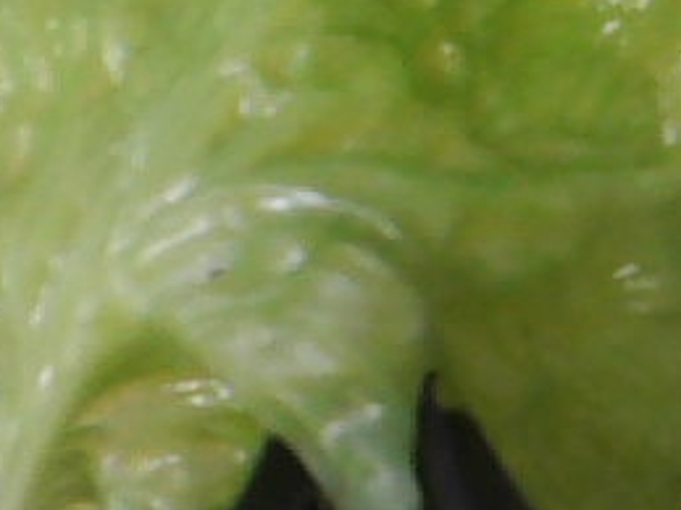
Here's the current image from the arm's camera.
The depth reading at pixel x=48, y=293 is 12.0 centimetres.
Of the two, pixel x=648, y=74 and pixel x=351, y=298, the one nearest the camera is pixel x=351, y=298.
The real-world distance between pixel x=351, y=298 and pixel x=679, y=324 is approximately 3.9 centimetres.
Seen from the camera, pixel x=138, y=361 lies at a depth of 11.4 centimetres.
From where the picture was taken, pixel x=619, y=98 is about 14.1 centimetres away.
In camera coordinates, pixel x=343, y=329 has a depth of 10.7 centimetres.
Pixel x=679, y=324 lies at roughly 13.0 centimetres from the camera.
